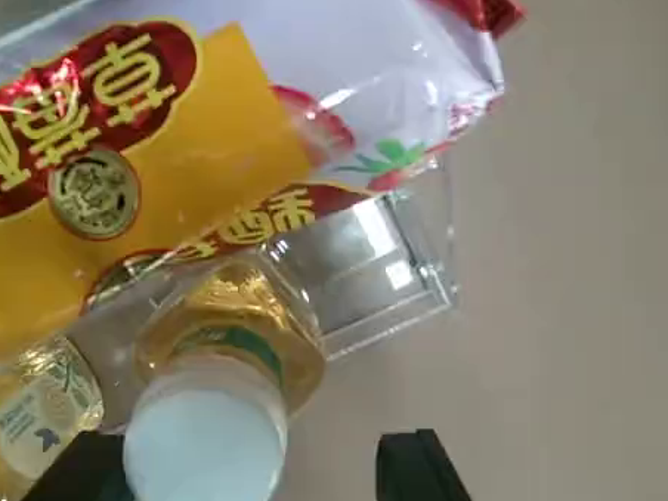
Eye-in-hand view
1. Is the juice bottle at (213, 399) nearer the camera than the point at (467, 158), or is it the reverse?
the juice bottle at (213, 399)
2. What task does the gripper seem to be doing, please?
It seems to be reaching toward packaged goods and bottles, perhaps to pick one up.
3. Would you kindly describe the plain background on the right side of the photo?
A plain beige-grey surface
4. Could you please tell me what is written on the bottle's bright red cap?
The cap is white, not red.
5. depth of the point at (547, 398)
31.7 centimeters
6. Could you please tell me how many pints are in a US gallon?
Eight pints
